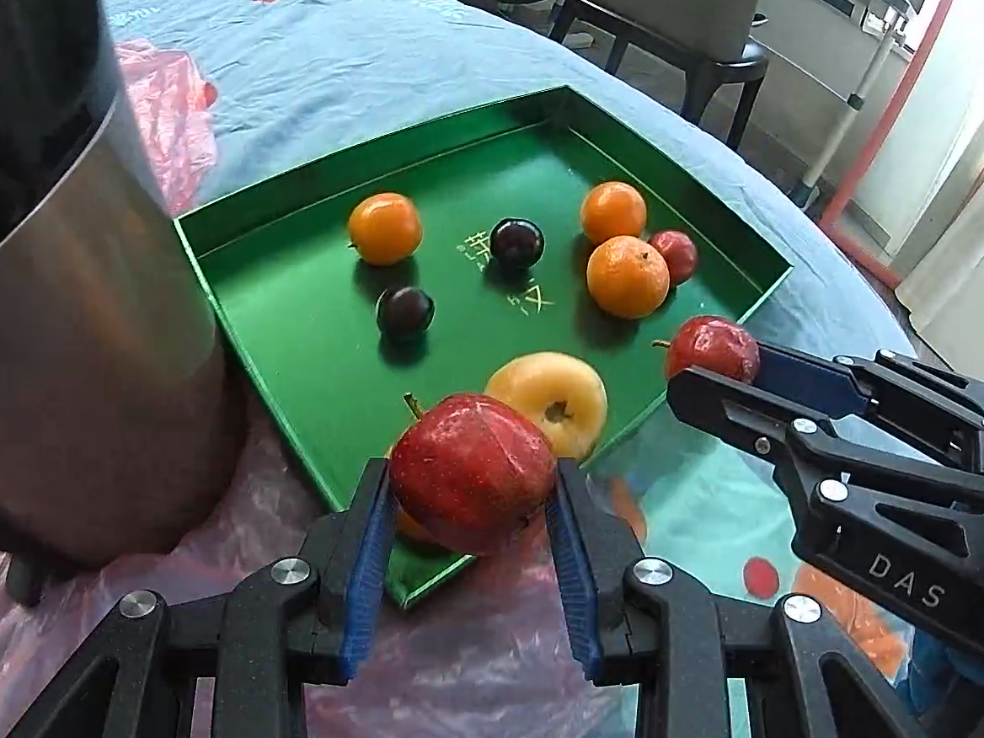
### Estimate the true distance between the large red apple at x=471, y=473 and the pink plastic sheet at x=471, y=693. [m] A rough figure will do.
I get 0.11 m.

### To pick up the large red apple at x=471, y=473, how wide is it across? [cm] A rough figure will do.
3 cm wide.

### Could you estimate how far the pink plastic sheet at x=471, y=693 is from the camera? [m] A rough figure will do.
0.15 m.

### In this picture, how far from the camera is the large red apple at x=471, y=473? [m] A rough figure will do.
Close to 0.10 m.

